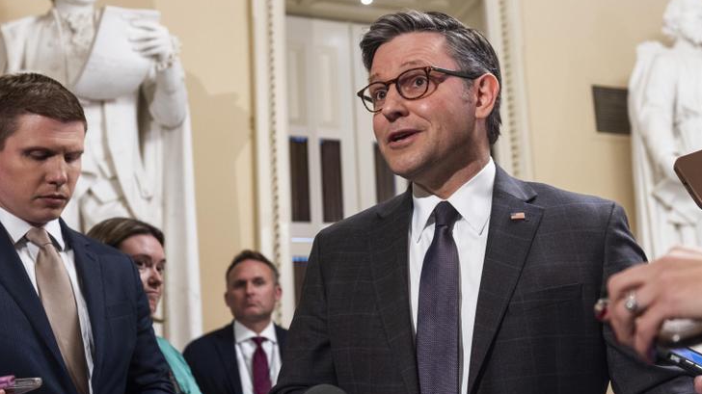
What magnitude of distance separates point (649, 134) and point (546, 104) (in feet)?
2.71

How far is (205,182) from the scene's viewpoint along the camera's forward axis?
20.5 feet

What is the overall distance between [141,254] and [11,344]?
5.58 feet

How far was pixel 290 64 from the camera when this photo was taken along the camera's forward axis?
7.44 meters

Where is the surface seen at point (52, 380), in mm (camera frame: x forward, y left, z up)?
(2385, 733, -453)

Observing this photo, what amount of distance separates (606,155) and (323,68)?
88.6 inches

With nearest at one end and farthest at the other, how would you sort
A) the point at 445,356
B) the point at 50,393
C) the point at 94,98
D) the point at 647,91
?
the point at 445,356
the point at 50,393
the point at 94,98
the point at 647,91

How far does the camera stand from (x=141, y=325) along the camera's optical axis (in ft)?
9.08

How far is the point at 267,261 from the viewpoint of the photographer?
493 centimetres

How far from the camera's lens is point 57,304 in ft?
8.30

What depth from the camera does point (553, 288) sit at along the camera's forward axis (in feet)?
6.58

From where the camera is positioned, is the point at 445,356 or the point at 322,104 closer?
the point at 445,356

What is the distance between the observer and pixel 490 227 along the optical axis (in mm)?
2117

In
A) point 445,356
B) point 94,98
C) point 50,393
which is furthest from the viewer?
point 94,98

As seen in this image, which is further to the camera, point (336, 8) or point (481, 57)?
point (336, 8)

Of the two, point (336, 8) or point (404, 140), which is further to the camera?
point (336, 8)

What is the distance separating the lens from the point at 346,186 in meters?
7.25

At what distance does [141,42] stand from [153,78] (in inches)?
8.7

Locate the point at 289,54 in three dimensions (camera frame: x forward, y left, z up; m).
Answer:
(7.47, 0.46, 1.08)

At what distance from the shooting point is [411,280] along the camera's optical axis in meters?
2.15

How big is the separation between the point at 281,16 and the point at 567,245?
4.89 meters

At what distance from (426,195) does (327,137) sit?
200 inches

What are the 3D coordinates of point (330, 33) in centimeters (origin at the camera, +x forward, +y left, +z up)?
(769, 16, 128)
